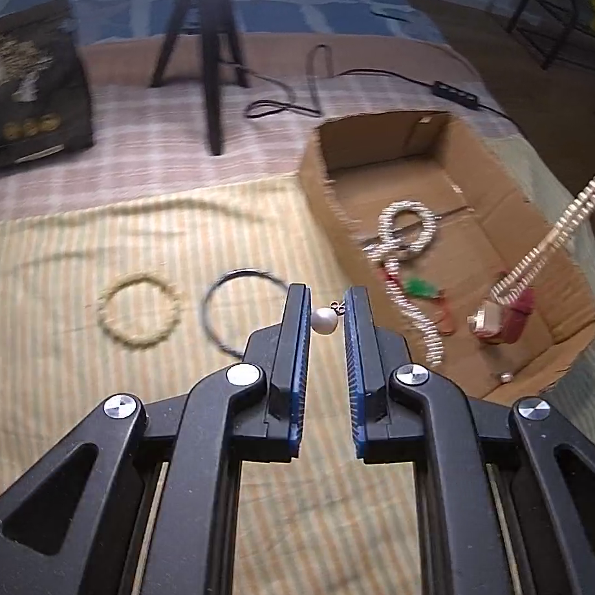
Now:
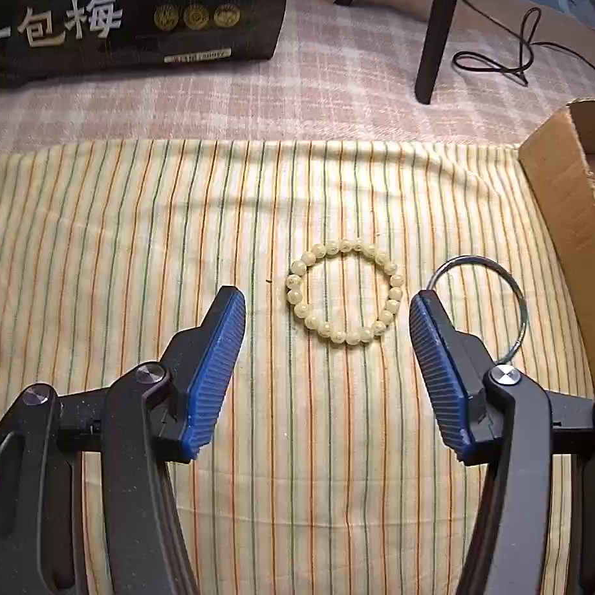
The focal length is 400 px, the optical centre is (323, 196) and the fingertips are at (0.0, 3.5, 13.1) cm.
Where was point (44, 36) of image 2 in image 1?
out of view
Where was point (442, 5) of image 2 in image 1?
[208, 76]
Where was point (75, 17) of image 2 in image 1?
out of view
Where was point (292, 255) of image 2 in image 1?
[101, 286]
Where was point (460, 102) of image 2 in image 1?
[248, 146]
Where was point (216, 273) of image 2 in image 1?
[55, 304]
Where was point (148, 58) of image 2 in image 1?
[8, 161]
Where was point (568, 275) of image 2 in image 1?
[349, 273]
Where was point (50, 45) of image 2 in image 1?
out of view
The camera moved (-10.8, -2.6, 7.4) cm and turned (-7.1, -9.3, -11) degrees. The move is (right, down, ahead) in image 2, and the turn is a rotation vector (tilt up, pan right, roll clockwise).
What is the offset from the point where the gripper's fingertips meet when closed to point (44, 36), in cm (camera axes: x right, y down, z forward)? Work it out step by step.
Match in image 1: out of view, so can't triangulate
Depth ≈ 19.7 cm
Right of the camera ≈ -18.1 cm
Down from the camera ≈ -10.4 cm
Offset = (right, down, depth) - fingertips = (-18.1, -10.4, 19.7) - (0.0, 3.5, 13.1) = (-18.1, -13.9, 6.6) cm
If I closed now, would that point be between the fingertips? no
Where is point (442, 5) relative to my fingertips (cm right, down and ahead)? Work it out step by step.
Match in image 1: (208, 76)
Lens distortion: too large to triangulate
Depth ≈ 25.4 cm
Right of the camera ≈ 8.5 cm
Down from the camera ≈ -13.7 cm
Offset = (right, down, depth) - fingertips = (8.5, -13.7, 25.4) - (0.0, 3.5, 13.1) = (8.5, -17.2, 12.3) cm
If I closed now, would that point be between the fingertips? no
